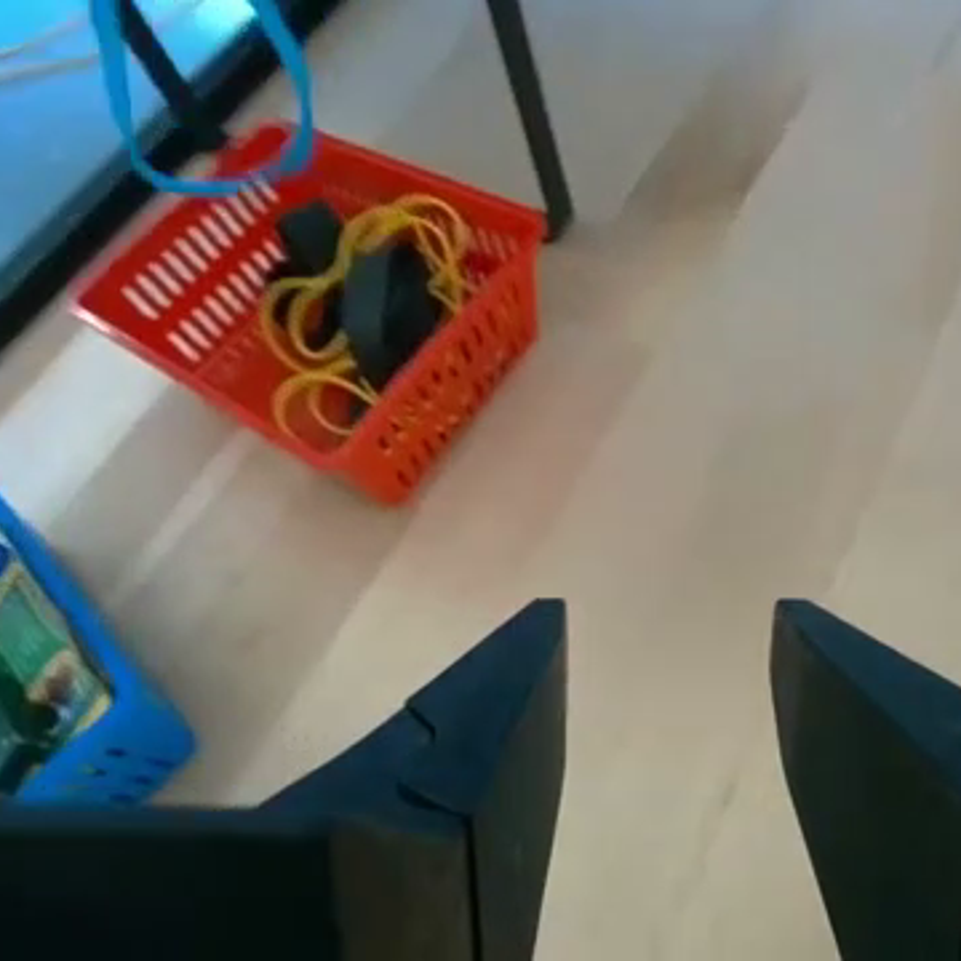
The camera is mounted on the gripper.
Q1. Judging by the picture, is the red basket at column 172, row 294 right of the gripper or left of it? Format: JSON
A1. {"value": "left"}

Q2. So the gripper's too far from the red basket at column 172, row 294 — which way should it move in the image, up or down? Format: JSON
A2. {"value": "up"}

